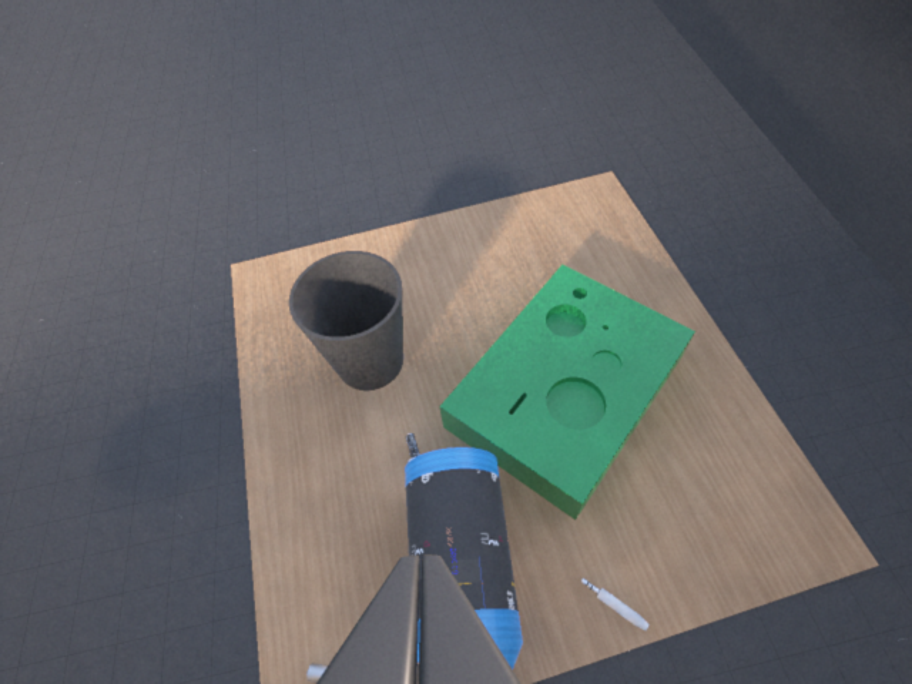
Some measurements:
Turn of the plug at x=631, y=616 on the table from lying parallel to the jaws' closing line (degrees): 40 degrees
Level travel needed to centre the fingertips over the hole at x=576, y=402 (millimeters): 188 millimeters
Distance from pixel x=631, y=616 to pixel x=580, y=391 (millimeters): 161 millimeters
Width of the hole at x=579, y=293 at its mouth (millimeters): 13 millimeters
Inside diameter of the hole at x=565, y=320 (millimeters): 34 millimeters
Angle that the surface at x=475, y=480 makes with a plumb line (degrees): 61 degrees
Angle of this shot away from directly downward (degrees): 33 degrees
